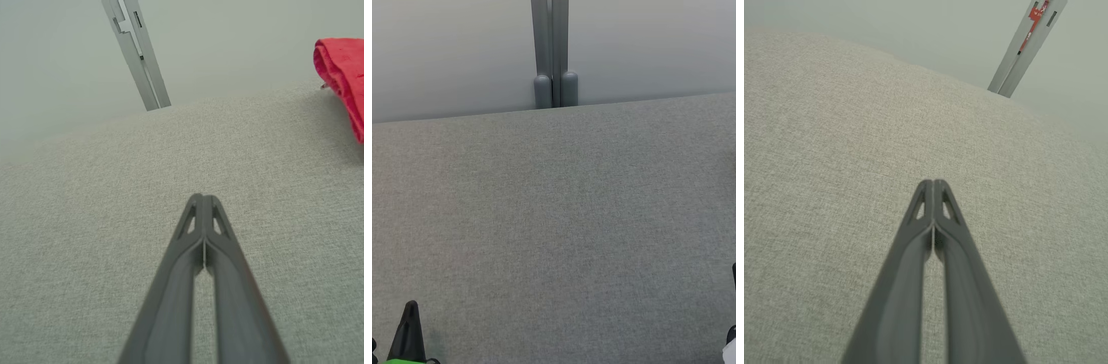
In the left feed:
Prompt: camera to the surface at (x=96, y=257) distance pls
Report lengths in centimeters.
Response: ~21.1 centimeters.

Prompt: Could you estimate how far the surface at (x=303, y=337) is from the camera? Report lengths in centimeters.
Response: ~13.3 centimeters.

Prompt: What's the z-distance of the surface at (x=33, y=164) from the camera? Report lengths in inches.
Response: ~15.4 inches.

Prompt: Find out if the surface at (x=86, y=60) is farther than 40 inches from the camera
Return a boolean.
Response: False

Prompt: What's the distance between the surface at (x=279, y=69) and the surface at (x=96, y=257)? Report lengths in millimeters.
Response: ~683 millimeters.

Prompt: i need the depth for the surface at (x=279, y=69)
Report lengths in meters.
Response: ~0.670 meters.

